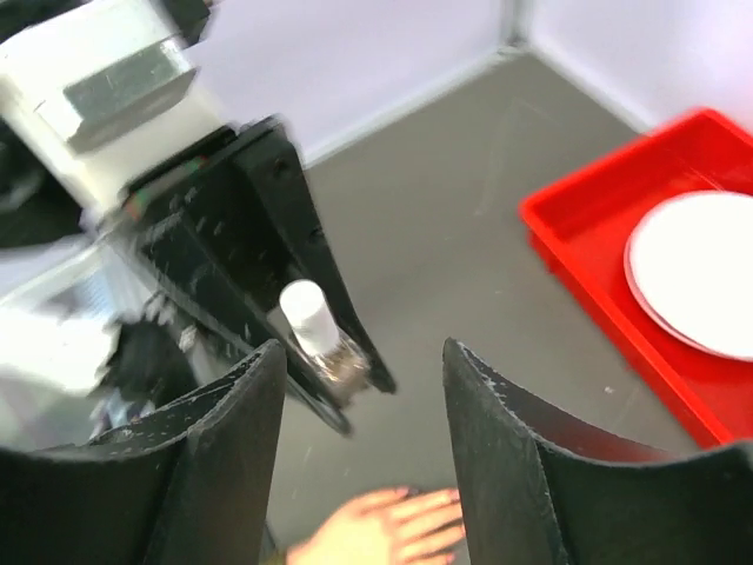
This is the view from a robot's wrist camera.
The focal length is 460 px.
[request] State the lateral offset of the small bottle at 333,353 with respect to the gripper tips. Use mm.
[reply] 14 mm left
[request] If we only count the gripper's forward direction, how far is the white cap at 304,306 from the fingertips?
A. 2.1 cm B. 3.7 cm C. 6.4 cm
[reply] A.
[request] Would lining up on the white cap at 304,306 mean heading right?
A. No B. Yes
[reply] A.
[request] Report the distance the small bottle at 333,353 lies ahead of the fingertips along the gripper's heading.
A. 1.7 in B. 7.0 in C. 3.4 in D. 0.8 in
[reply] D.
